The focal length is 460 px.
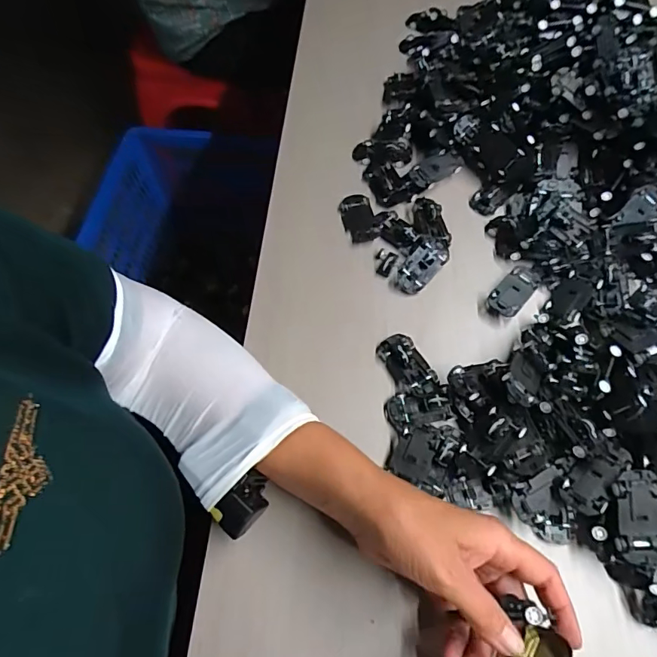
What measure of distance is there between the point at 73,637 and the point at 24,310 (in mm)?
157

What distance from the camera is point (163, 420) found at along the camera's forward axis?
0.361 m

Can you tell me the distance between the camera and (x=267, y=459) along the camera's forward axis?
32.3 cm

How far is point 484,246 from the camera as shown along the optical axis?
1.597ft

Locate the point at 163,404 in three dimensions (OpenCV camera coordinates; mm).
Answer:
(-130, 60, 362)

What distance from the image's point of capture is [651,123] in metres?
0.431

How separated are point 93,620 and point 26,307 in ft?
0.518

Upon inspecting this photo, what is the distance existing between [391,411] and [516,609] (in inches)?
6.49

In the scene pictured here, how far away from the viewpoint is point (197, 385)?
35.6cm

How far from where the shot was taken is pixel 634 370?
14.94 inches

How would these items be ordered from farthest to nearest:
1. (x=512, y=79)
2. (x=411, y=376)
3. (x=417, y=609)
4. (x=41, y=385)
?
(x=512, y=79)
(x=411, y=376)
(x=417, y=609)
(x=41, y=385)

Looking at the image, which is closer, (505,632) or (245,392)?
(505,632)

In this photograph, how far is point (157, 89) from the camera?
1.180m

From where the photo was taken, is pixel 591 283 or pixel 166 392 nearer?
pixel 166 392

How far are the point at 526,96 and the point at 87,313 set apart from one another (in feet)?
1.566

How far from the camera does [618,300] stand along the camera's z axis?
1.377 ft

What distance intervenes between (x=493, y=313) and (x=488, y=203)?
0.133 meters

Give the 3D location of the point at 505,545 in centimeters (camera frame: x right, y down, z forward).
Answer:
(11.1, 13.6, 28.8)

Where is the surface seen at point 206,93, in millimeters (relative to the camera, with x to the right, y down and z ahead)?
(-307, -589, 1153)

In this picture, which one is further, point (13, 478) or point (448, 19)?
point (448, 19)

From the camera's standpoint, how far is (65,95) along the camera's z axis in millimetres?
1258

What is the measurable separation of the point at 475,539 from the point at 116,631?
8.11 inches

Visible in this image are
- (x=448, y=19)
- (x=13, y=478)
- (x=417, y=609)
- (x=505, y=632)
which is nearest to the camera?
(x=13, y=478)
